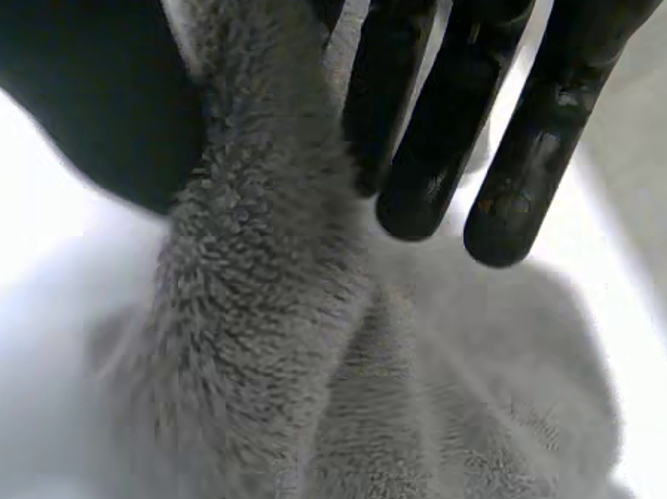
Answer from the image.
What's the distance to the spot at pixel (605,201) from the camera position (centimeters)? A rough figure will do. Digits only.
62
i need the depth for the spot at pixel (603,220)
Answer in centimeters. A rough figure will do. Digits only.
62
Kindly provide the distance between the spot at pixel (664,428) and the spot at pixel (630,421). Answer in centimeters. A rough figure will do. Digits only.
6
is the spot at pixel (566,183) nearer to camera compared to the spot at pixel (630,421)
No.
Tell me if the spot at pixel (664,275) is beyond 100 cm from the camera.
No.
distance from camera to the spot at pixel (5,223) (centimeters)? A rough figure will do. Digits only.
23
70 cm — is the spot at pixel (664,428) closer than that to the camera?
Yes.
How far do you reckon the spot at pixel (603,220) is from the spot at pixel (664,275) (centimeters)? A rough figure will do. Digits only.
8
